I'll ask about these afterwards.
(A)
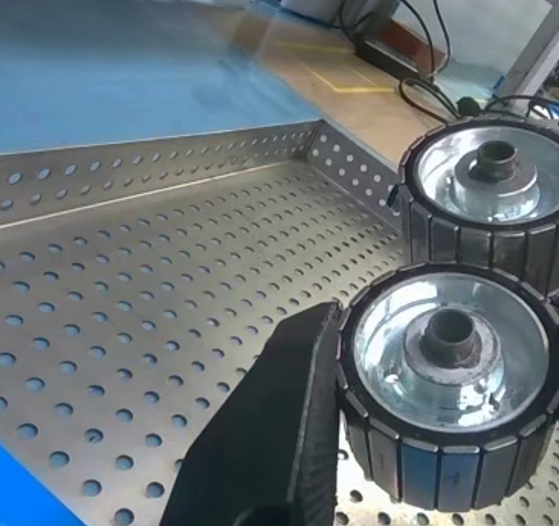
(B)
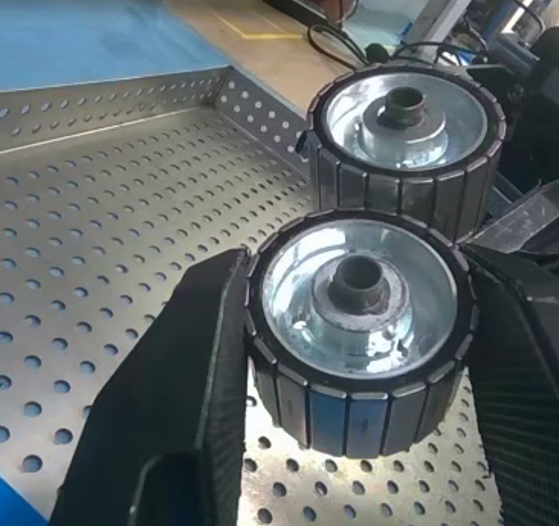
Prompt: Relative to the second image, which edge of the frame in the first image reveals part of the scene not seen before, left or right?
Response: left

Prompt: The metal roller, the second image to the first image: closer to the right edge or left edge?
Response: right edge

